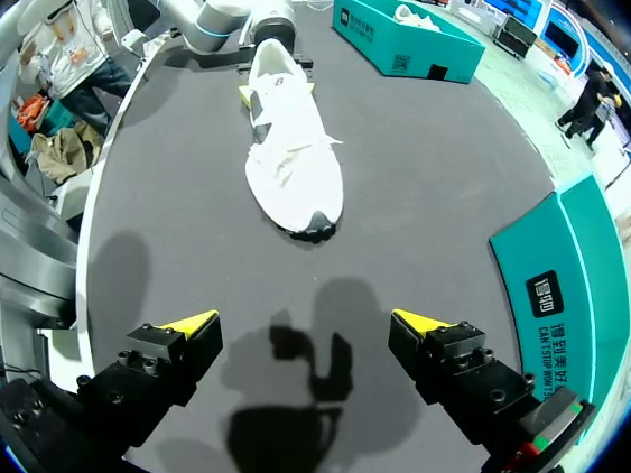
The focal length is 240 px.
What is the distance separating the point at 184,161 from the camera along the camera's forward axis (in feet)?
1.043

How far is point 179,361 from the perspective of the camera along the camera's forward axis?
6.5cm

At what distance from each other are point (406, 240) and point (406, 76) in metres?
0.420

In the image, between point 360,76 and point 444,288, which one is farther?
point 360,76

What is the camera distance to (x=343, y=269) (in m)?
0.265

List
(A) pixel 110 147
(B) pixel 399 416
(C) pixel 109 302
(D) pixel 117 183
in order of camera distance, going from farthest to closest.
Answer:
1. (A) pixel 110 147
2. (D) pixel 117 183
3. (C) pixel 109 302
4. (B) pixel 399 416

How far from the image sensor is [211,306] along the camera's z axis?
242 mm

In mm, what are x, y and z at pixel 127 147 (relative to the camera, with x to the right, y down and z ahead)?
(-372, -175, 336)

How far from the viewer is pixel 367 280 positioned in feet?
0.856

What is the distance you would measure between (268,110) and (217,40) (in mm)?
347

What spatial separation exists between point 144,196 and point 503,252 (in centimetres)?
54.4

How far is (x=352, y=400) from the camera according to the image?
210 mm

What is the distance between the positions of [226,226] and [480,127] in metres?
0.533

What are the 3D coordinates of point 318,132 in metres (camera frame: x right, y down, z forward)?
(0.005, -0.119, 0.254)

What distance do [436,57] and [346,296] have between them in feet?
1.821

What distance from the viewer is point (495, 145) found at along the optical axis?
14.50 inches

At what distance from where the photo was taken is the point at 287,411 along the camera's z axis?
0.203 m

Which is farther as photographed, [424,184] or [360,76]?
[360,76]

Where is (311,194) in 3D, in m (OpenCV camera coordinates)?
(-0.004, -0.042, 0.235)

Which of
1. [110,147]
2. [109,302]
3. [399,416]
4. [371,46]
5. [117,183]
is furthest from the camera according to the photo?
[371,46]

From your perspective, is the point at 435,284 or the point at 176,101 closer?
the point at 435,284

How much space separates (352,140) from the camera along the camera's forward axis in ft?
1.114

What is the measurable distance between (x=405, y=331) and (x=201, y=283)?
23.4 centimetres
